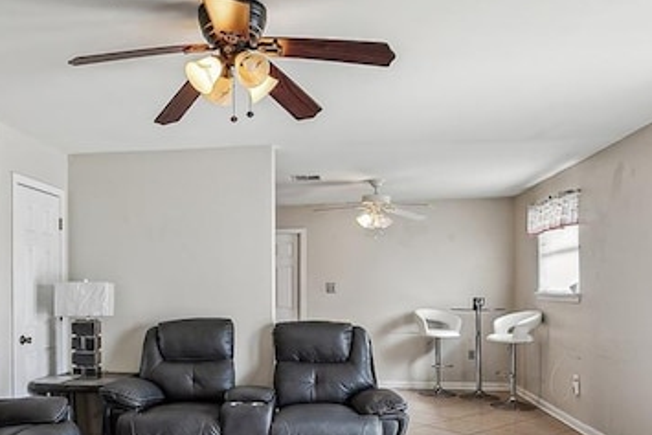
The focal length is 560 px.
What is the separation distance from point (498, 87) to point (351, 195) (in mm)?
3699

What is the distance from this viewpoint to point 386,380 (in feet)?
23.9

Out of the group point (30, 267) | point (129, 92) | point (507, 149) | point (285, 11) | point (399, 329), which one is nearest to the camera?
point (285, 11)

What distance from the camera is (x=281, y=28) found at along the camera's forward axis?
8.48ft

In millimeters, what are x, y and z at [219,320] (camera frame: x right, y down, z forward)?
(-839, 808, 4278)

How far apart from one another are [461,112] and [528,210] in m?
3.23

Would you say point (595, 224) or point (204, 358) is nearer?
point (204, 358)

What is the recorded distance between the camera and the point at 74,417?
163 inches

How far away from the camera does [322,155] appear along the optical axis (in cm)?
501

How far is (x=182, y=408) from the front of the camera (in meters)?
3.67

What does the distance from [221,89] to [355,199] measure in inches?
197

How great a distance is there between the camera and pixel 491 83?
133 inches

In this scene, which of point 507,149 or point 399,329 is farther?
point 399,329

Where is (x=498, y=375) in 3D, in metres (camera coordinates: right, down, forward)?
(2.13, 2.01, 7.22)

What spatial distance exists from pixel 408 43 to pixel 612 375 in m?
3.39

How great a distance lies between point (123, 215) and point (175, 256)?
578mm

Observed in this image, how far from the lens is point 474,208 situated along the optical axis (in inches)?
297

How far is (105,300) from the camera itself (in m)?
4.12

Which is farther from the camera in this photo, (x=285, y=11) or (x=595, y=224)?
(x=595, y=224)

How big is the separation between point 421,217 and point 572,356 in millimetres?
2165

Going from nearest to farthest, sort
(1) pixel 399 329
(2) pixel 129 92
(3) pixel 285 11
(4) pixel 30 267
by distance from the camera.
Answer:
(3) pixel 285 11, (2) pixel 129 92, (4) pixel 30 267, (1) pixel 399 329

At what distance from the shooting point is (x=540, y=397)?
634 cm

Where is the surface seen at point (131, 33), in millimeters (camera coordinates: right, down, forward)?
(-880, -814, 2541)
